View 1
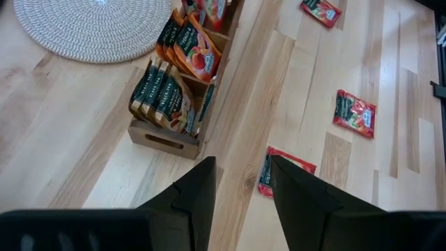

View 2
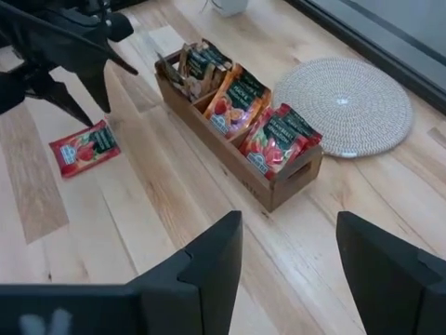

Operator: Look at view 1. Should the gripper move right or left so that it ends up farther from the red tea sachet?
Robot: Left.
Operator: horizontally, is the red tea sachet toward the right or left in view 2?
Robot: Left.
